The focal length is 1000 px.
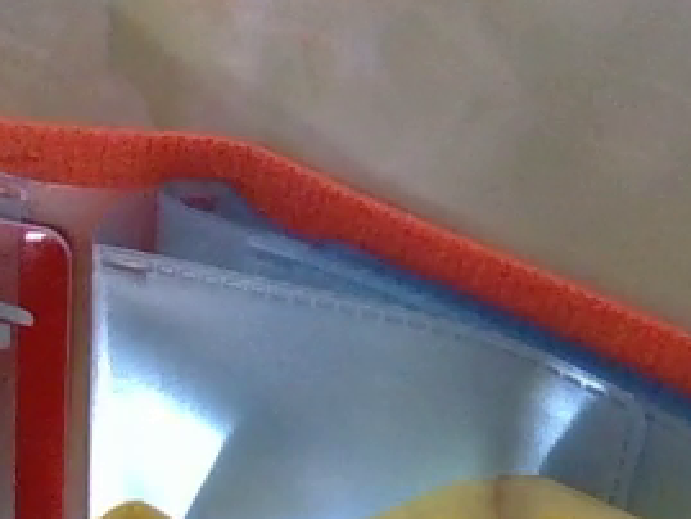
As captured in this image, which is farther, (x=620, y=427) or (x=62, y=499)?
(x=62, y=499)

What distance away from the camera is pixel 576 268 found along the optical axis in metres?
0.089

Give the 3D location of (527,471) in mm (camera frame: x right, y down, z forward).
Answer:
(17, 19, 94)

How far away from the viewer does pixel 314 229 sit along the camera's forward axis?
100 mm

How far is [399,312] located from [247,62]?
0.098ft

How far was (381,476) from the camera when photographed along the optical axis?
0.332ft

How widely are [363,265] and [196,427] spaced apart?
26mm

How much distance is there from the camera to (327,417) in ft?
0.333

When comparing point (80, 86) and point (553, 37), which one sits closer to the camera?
point (553, 37)

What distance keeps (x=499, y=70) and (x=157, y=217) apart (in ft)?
0.126

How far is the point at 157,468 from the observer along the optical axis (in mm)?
113

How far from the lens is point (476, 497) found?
3.43 inches

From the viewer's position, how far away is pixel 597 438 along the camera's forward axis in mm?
89

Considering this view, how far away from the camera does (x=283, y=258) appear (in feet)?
0.325

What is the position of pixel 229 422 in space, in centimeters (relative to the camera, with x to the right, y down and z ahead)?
(-1.1, 1.6, 10.7)

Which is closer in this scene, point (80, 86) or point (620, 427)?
point (620, 427)

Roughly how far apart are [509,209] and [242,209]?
0.028 metres

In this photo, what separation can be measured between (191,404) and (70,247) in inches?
0.79

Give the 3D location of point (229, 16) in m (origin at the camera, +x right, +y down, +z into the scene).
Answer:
(-0.012, -0.025, 0.101)

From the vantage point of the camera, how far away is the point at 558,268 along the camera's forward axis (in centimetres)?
9.0
